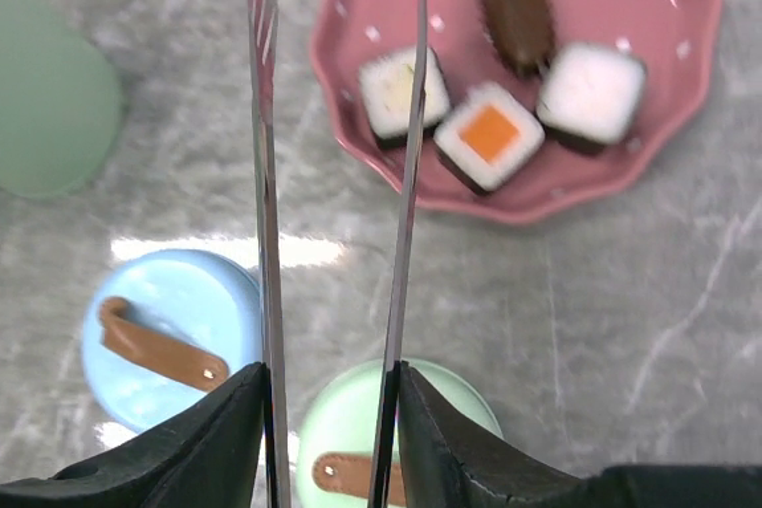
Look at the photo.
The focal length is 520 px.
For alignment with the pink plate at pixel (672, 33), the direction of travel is right.
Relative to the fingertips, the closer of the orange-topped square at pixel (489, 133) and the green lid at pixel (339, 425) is the green lid.
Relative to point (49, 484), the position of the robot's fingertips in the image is higher.
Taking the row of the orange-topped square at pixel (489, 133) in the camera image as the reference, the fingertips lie below it.
